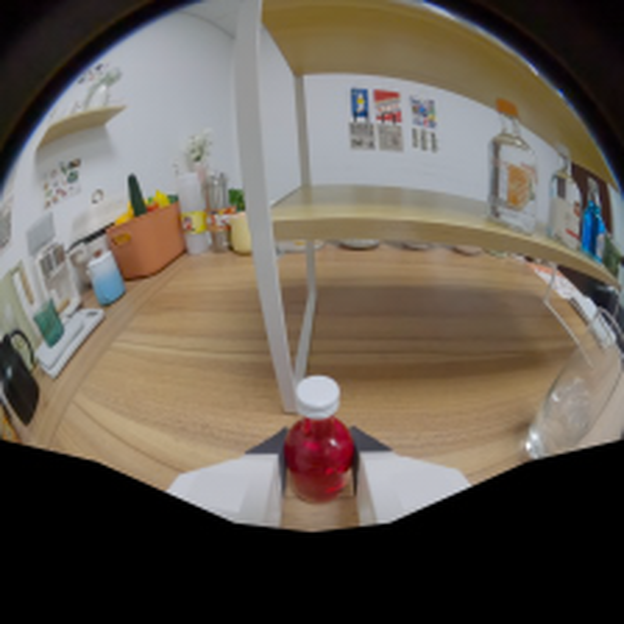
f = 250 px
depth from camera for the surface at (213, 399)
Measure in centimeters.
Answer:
21.0 cm
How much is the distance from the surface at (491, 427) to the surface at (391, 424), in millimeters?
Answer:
100 mm
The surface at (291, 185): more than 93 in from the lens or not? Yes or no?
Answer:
no
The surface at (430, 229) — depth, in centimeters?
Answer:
10.1 cm
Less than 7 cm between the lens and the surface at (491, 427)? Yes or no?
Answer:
no
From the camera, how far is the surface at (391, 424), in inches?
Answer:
7.1 in
